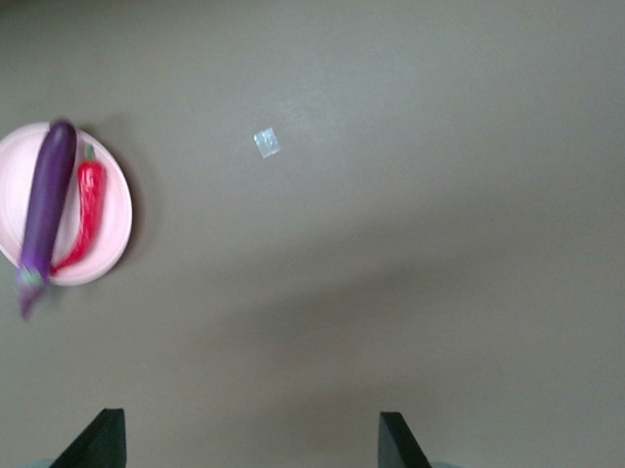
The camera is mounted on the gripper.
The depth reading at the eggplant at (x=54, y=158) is 49.1 centimetres.
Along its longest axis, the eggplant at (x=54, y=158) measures 25.1 centimetres.
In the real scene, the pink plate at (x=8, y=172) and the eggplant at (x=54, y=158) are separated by 10.5 centimetres, point to point.
